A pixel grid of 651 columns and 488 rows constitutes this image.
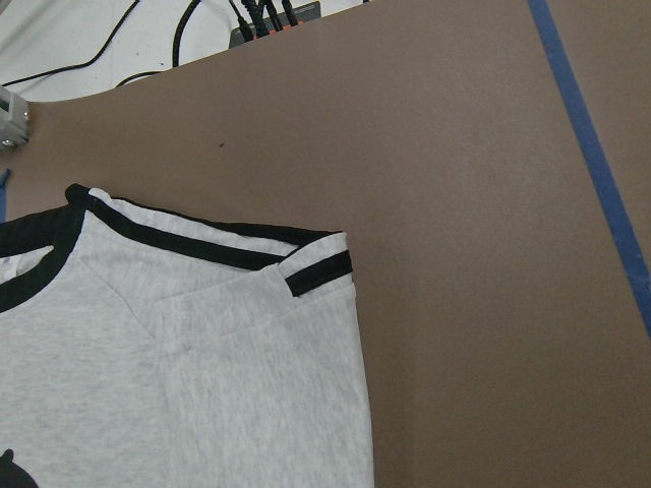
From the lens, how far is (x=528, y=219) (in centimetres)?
25.1

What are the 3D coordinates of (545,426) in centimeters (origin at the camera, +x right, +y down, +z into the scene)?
(10.2, 8.6, 21.9)

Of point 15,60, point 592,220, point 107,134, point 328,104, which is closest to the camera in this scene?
point 592,220

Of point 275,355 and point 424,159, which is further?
point 424,159

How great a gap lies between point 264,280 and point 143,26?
16.55 inches

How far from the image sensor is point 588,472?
8.23 inches

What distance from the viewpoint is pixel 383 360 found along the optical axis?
0.248 meters

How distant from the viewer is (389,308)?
25.6 cm

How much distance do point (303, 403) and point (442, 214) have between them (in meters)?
0.128

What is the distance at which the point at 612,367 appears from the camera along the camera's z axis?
0.219 meters

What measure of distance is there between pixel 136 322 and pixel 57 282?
73 mm

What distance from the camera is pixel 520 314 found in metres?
0.237

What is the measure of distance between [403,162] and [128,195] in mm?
191

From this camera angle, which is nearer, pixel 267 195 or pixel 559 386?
pixel 559 386

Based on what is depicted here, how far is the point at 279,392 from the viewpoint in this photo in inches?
9.93

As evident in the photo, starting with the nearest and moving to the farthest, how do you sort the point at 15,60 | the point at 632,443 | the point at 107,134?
the point at 632,443 < the point at 107,134 < the point at 15,60

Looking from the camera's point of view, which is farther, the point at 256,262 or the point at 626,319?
the point at 256,262

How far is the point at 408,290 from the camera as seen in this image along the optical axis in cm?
25.6

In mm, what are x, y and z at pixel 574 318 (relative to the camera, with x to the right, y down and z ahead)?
(121, 37, 230)

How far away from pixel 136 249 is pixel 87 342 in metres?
0.066

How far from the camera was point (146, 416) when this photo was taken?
270 mm

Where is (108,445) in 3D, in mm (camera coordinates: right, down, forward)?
(-127, 118, 272)

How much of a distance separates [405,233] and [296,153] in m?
0.091
